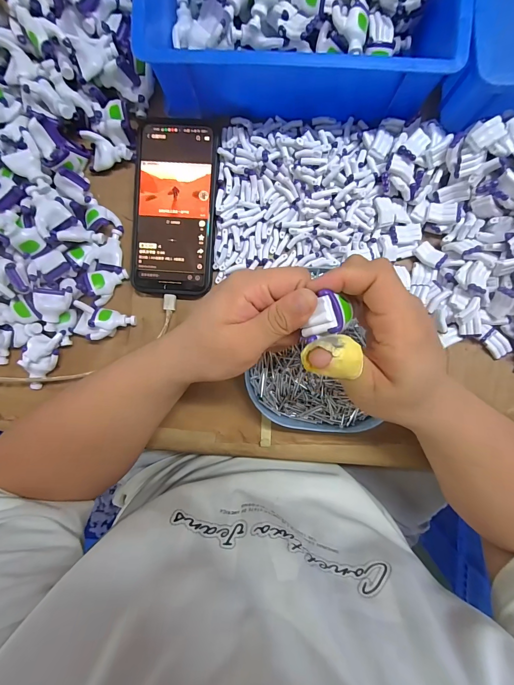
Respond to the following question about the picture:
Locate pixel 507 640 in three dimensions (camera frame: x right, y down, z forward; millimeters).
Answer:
(164, 195, 204)

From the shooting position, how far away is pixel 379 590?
231 millimetres

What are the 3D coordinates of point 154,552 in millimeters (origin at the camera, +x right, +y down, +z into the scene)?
(-76, 156, 231)

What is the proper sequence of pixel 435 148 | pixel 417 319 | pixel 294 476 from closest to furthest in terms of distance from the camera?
pixel 417 319
pixel 435 148
pixel 294 476

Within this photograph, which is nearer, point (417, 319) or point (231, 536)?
point (417, 319)

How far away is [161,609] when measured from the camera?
193 mm

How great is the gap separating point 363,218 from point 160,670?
339 mm

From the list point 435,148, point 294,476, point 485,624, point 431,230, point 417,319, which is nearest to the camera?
point 417,319

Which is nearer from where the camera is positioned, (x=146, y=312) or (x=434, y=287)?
(x=434, y=287)

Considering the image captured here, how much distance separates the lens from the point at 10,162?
0.892 feet

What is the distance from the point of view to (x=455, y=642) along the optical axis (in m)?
0.20

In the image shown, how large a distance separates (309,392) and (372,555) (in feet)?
0.47

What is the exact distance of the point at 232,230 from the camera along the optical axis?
0.970ft

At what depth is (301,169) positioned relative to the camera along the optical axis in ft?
0.90

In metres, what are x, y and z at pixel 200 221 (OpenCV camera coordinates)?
(-0.054, -0.115, 0.298)

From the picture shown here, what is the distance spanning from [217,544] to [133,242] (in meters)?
0.28

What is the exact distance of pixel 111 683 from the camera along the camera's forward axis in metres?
0.15

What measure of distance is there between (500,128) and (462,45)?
6.7 cm

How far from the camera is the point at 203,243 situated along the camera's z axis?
300mm

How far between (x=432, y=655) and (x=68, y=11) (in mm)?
548

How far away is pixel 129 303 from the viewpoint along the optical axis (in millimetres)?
316

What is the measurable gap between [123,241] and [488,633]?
42.4 centimetres
